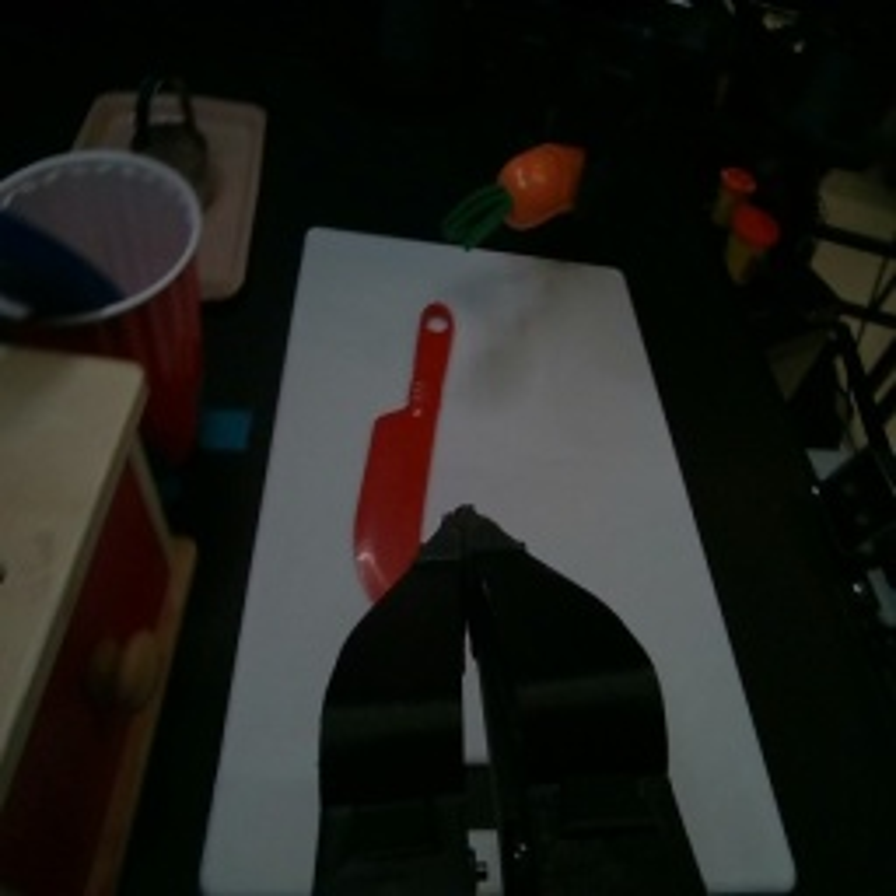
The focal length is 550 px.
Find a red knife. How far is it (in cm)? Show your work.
Pixel: (397, 474)
Endpoints: (371, 443), (430, 453)
Span in the image = sqrt((430 - 371)^2 + (453 - 443)^2) = 60 px
Physical span ≈ 3.7 cm
Depth = focal length * physical span / span in the image = 550 * 3.7 / 60 = 33.9 cm
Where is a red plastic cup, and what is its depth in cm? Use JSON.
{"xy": [134, 218], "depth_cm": 29.1}
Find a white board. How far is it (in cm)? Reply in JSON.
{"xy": [551, 425], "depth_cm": 38.8}
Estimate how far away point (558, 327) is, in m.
0.441
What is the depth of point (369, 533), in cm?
31.7
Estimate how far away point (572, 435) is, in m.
0.387
